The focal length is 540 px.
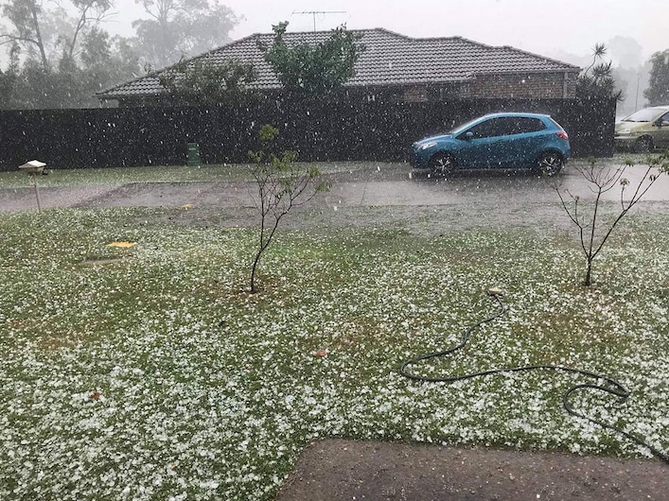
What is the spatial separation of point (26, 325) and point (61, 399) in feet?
4.81

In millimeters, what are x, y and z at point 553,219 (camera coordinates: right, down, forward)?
(3226, -454, 7845)

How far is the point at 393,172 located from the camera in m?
13.3

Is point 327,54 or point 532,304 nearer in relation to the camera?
point 532,304

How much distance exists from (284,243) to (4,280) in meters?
3.04

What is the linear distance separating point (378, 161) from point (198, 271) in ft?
34.9

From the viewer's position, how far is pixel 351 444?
2801 mm

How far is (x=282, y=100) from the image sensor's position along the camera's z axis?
15.9m

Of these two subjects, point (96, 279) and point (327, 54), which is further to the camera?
point (327, 54)

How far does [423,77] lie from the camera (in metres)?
18.8

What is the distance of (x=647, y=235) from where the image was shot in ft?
22.2

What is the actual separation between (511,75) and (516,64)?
69 centimetres

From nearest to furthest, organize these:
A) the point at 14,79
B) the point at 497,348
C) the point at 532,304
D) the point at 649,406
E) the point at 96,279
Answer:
1. the point at 649,406
2. the point at 497,348
3. the point at 532,304
4. the point at 96,279
5. the point at 14,79

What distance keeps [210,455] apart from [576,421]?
1953 mm

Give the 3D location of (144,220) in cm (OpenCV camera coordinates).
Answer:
(-298, -47, 868)

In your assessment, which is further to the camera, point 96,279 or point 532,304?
point 96,279

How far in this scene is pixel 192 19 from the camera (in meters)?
70.0

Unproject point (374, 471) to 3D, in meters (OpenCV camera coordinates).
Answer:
(0.19, 1.06, 2.59)

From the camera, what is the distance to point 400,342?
395 centimetres

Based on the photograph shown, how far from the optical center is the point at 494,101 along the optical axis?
1521cm

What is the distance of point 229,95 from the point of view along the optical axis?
53.0ft

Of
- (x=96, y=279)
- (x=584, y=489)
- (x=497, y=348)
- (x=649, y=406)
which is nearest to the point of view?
(x=584, y=489)

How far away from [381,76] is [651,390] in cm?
1752
